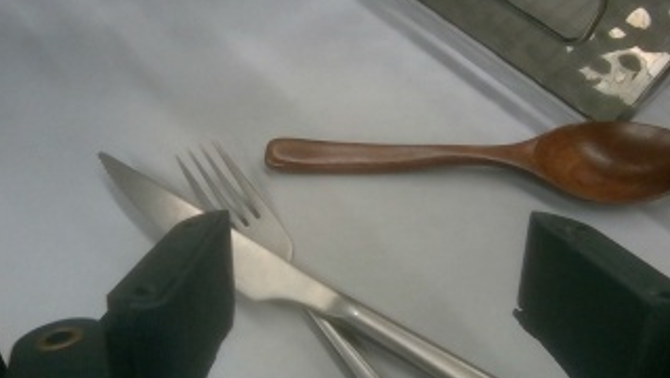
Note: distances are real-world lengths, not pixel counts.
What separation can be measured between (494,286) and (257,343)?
0.096 m

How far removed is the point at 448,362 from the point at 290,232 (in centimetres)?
8.2

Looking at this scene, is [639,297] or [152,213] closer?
[639,297]

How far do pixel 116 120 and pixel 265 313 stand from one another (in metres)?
0.127

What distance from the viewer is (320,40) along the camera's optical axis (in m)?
0.250

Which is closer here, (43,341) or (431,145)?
(43,341)

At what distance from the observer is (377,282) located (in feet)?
0.604

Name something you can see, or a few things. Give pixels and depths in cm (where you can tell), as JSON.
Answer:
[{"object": "fork", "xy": [238, 208]}, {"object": "metal knife", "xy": [311, 292], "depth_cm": 17.3}]

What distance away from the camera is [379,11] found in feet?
0.851

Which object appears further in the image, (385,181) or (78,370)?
(385,181)

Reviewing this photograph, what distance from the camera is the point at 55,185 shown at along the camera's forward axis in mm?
212

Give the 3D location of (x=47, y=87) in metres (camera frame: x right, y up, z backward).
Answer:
(-0.151, 0.053, -0.241)

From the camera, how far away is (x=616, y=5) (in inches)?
6.82

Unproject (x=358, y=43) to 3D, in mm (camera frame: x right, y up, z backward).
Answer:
(12, 78, -248)

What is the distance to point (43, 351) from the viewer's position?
6.1 cm

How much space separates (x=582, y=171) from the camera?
0.621ft

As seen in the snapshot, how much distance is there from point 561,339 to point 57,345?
0.084 metres

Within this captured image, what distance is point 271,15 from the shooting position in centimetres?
26.1
